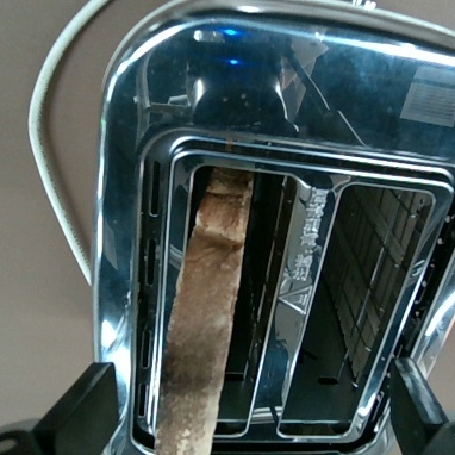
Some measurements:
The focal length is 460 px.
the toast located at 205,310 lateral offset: 14 millimeters left
